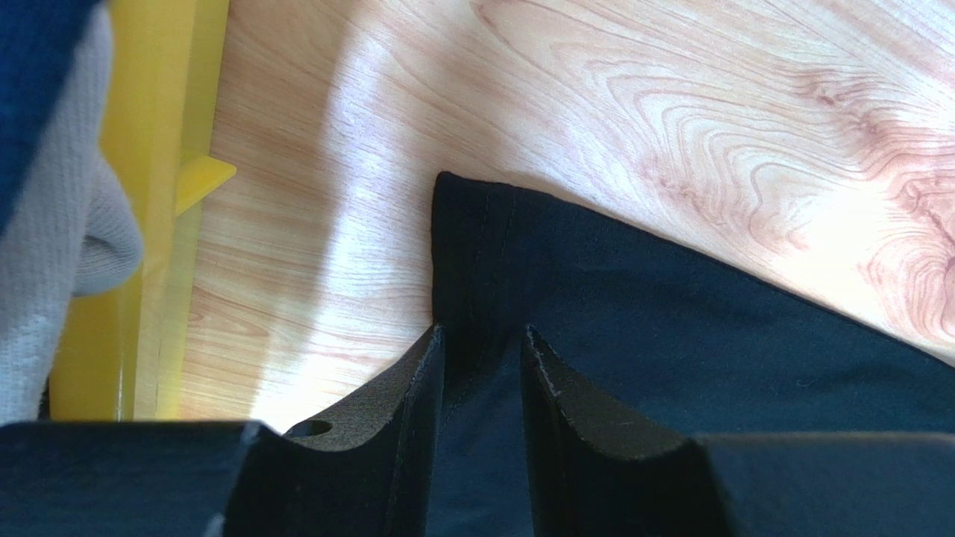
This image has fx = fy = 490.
Q: Find a black t-shirt. Give the pixel, then the depth in cm.
A: <673, 324>, 16 cm
